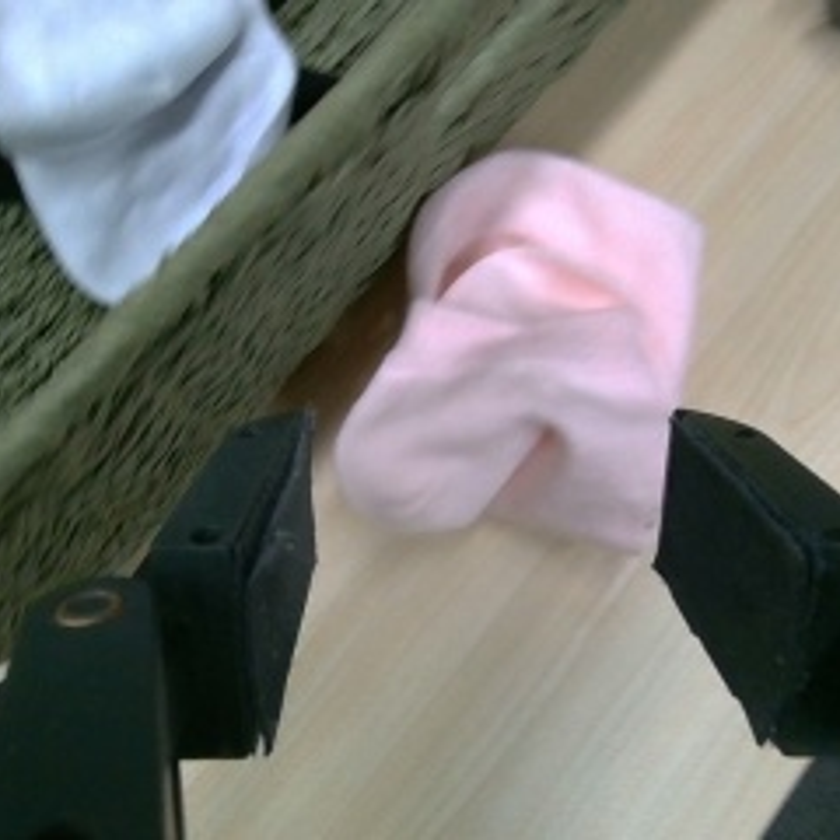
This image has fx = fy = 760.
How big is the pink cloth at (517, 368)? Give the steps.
True size ≈ 10.7 cm
Endpoints: (490, 517), (556, 155)
Apparent size = √((556 - 490)² + (517 - 155)²) = 368 px
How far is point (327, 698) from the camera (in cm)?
21.8
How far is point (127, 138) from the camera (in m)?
0.186
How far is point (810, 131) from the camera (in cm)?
26.8
